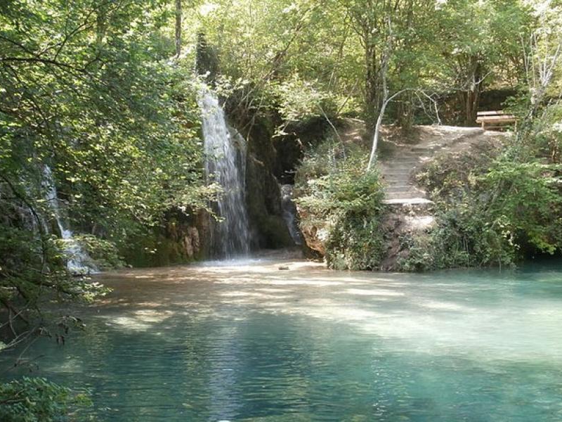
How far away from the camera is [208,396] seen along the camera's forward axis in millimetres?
6009

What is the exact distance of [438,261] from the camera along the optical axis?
55.9ft

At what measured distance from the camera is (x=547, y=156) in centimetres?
2150

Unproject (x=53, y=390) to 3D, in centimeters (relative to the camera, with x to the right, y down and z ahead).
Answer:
(-164, 130, 447)

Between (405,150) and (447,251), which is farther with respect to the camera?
(405,150)

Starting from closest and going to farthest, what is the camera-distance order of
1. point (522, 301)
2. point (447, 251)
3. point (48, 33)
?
point (48, 33) < point (522, 301) < point (447, 251)

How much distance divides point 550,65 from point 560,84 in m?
1.08

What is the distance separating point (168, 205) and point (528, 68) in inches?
643

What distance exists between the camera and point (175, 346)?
8.06 meters

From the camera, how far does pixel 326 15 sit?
21.7 metres

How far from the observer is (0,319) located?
378 inches

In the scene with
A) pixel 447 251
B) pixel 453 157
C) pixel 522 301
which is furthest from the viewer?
pixel 453 157

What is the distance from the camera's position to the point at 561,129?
782 inches

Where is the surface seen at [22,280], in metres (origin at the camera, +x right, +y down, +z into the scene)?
(-2.63, 0.71, 6.30)

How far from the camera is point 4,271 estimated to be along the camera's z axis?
20.8ft

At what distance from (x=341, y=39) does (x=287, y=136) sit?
4.23m

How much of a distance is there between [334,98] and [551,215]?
8.68m

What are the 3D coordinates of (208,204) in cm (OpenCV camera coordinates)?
(-242, -22, 2063)

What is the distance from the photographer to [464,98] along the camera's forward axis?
29.2 m

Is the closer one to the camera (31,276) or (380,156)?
(31,276)

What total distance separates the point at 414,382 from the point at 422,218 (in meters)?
11.6

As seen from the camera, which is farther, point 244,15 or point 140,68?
point 244,15

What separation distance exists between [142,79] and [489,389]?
4.66m
